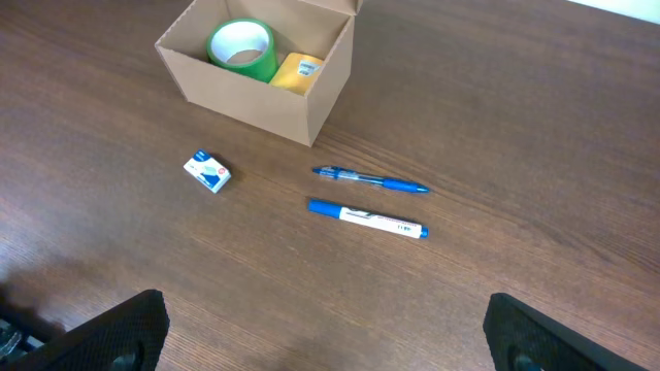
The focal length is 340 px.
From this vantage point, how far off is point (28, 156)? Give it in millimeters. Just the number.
437
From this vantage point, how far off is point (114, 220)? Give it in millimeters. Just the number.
400
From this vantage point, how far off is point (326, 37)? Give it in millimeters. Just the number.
437
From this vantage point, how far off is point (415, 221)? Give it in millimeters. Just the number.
395
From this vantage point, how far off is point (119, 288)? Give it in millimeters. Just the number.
368
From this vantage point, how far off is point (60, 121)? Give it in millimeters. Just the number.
459
